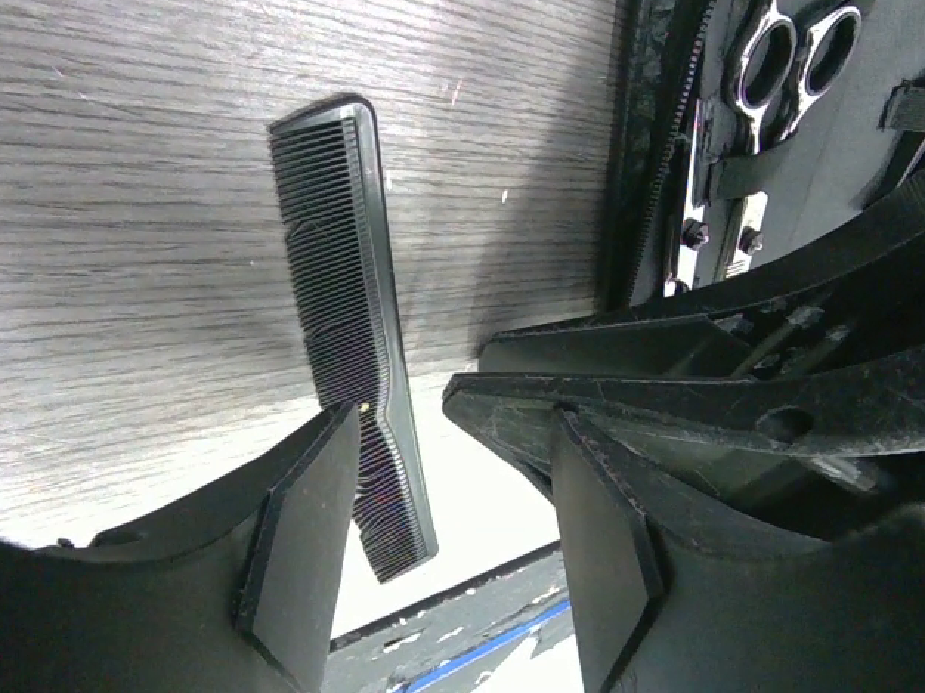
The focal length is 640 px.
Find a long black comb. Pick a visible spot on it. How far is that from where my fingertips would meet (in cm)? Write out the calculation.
Where the fingertips would meet: at (450, 419), depth ≈ 14.9 cm
Long black comb: at (327, 157), depth ≈ 12.2 cm
Ahead = object depth − fingertip depth = 12.2 − 14.9 = -2.7 cm
Right of the fingertips ≈ -2.3 cm
Down from the fingertips ≈ -5.3 cm
Total distance = √(ahead² + right² + down²) = √((-2.7)² + (-2.3)² + (-5.3)²) = 6.4 cm
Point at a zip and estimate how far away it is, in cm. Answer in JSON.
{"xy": [661, 176], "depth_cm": 16.4}
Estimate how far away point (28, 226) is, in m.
0.100
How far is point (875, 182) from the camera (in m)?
0.250
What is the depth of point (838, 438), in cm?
11.4
